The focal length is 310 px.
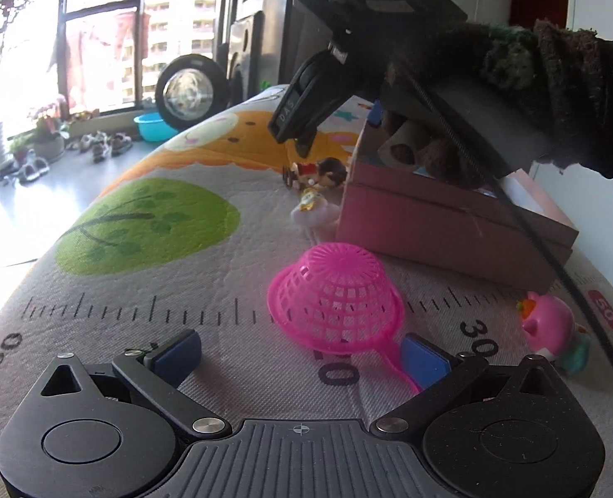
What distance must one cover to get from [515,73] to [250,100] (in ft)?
1.737

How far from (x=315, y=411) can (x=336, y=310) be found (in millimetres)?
48

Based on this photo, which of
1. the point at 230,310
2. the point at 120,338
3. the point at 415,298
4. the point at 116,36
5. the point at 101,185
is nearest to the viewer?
the point at 120,338

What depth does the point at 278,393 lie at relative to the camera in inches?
5.29

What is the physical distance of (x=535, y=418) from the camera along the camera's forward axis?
5.1cm

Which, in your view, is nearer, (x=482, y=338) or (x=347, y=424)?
(x=347, y=424)

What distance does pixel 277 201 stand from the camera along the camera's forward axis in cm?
28.0

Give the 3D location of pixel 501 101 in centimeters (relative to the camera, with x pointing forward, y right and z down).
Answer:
(12.7, 10.2, -7.8)

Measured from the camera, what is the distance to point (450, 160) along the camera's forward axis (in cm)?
16.0

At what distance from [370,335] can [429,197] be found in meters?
0.104

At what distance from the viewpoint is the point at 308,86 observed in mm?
183

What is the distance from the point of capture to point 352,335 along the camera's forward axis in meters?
0.140

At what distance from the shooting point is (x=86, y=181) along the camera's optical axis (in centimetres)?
146.5

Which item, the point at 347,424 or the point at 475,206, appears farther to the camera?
the point at 475,206

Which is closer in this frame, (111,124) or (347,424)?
(347,424)

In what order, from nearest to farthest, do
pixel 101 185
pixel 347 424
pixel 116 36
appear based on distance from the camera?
1. pixel 347 424
2. pixel 101 185
3. pixel 116 36

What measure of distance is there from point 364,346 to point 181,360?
8.5 centimetres

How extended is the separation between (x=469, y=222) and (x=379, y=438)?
183 mm

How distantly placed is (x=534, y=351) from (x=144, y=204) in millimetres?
330

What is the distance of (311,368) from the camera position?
148mm

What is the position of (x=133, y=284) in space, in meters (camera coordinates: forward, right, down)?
(0.173, -0.108, 0.021)

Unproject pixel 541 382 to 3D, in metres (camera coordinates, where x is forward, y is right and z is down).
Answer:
(0.069, 0.072, 0.040)

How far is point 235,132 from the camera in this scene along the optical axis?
1.300 feet
